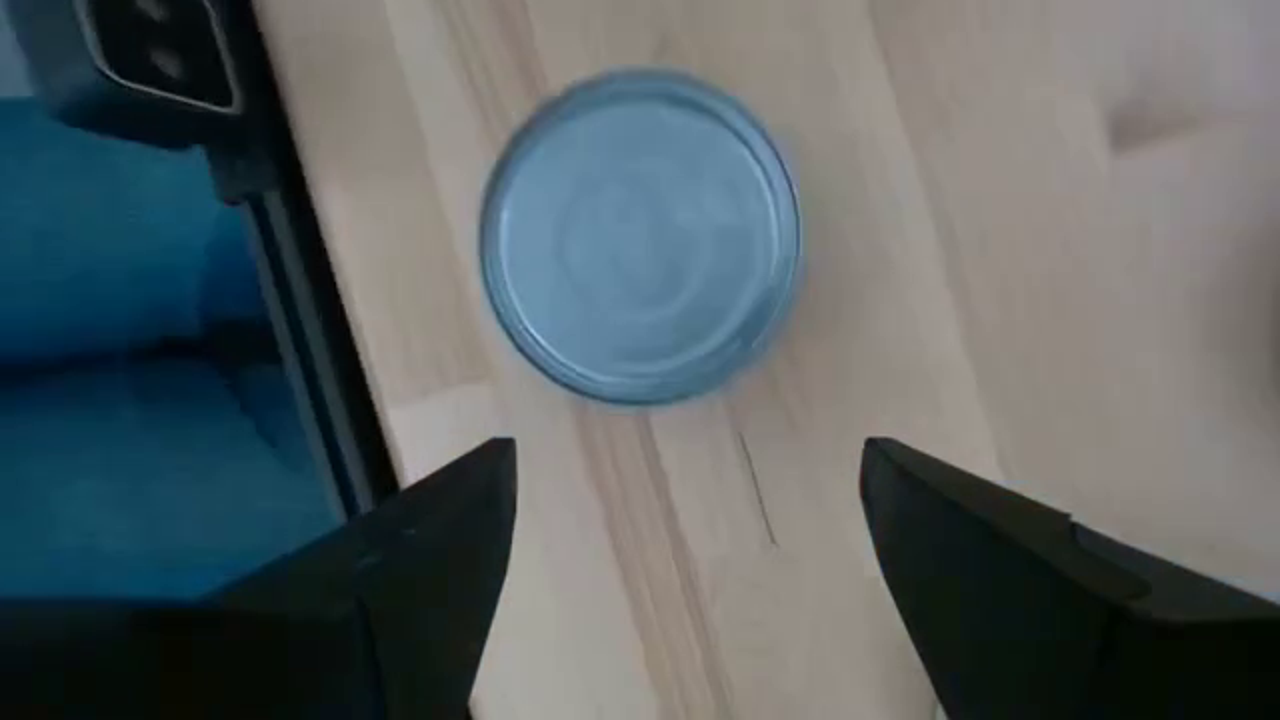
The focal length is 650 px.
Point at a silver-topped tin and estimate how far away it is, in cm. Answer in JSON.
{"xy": [641, 237], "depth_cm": 17.6}
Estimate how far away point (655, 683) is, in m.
0.226
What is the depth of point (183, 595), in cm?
44.5
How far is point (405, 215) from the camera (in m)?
0.224
